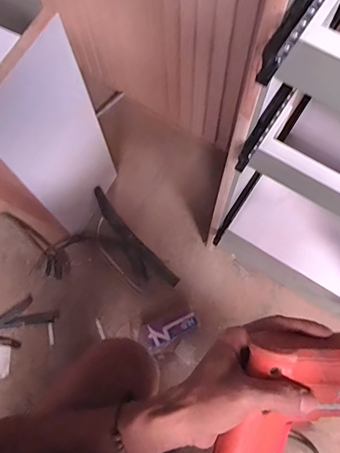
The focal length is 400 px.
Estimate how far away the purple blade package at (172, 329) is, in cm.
77.6
